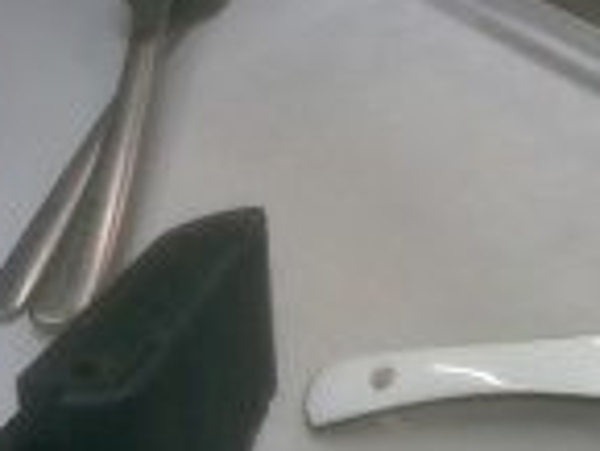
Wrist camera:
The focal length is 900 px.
Query: Which sits in front relative to the camera, point <403, 279> or point <109, 134>?
Result: point <403, 279>
Query: Could you work out the distance between point <490, 151> and point <109, 134> in cm? Round it. Digits only.
Result: 12
Query: Tell me how far into the scene point <490, 151> sits, measured from the camera. Measure in cm. Round it. Digits only.
Result: 26
Query: In terms of depth, which comes first from the camera: point <415, 411> or point <167, 159>?
Result: point <415, 411>
Query: please estimate depth for point <473, 80>
Measure in cm. Round it. Digits only.
Result: 28
